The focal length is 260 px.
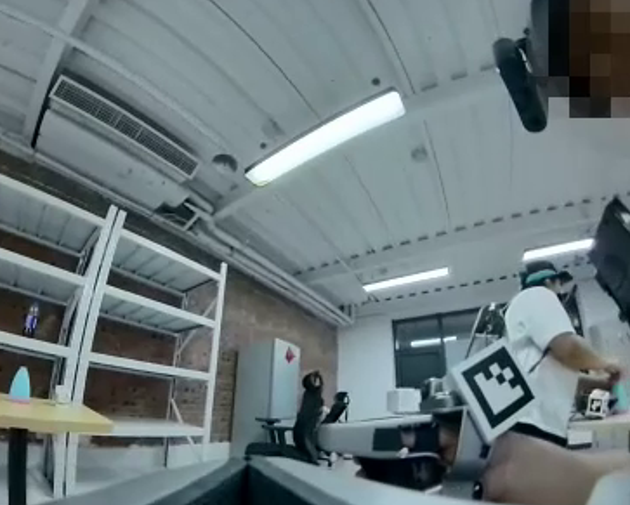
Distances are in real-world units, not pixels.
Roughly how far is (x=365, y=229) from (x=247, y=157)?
1671 millimetres

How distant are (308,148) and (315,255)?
2150 millimetres

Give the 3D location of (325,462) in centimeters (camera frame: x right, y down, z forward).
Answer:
(28.2, 274.5, 281.0)

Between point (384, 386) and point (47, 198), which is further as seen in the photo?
point (384, 386)

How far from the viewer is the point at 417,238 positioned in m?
3.533

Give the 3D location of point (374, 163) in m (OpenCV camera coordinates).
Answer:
(0.548, -0.818, 2.528)

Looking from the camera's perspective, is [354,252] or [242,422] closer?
[242,422]

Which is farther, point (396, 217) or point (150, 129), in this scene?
point (396, 217)

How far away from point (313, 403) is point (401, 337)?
355.5 centimetres

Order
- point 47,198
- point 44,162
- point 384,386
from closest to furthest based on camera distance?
point 47,198 → point 44,162 → point 384,386

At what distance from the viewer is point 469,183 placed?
2705 millimetres

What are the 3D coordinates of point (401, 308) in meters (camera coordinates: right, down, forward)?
(1.724, 1.024, 5.137)

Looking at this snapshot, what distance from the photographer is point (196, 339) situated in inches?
93.76

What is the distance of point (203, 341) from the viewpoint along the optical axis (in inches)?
96.74

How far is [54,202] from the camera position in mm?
1103

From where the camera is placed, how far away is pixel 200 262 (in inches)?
110.20

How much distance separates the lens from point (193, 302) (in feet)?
8.347

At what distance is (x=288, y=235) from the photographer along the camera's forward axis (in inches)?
134.41

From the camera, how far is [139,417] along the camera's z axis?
1.519 m

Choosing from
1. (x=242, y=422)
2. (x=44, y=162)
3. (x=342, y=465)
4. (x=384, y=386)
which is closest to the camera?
(x=44, y=162)

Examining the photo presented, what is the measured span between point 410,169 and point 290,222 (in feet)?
4.647

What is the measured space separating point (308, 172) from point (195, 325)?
5.697 feet

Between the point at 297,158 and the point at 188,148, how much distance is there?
1019 mm
